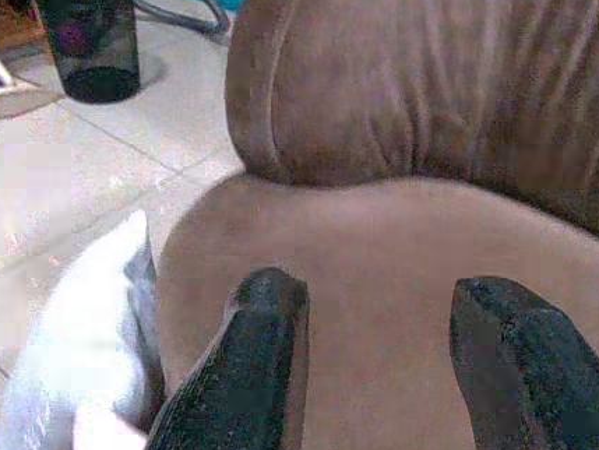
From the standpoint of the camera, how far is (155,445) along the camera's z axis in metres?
0.062

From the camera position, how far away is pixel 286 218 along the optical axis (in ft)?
1.998

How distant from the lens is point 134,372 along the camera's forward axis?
519 mm

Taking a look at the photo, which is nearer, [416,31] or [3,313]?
[416,31]

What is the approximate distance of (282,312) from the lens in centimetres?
7.7

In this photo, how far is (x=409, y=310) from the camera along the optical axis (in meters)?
0.500

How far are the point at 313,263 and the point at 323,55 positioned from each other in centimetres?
21.9

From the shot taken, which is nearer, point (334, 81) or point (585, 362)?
point (585, 362)

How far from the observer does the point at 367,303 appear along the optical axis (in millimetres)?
505

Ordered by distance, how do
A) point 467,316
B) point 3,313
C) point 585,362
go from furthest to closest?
point 3,313 → point 467,316 → point 585,362

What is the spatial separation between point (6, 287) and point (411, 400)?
0.813 metres

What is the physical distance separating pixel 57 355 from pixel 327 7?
1.390 ft

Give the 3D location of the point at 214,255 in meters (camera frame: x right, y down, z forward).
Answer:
(-0.085, 0.031, 0.575)

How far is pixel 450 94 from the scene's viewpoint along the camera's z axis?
2.120 feet

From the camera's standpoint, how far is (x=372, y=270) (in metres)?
0.540

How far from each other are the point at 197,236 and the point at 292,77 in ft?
0.638

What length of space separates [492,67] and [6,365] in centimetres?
81.2

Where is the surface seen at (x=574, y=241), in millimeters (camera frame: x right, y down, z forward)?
(313, 18, 619)

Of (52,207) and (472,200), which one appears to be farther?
(52,207)

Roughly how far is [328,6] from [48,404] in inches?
18.32

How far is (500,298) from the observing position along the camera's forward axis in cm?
8.5

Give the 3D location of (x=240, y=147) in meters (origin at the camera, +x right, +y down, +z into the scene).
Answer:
(-0.066, -0.089, 0.662)

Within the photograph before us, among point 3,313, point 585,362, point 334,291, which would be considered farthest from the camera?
point 3,313
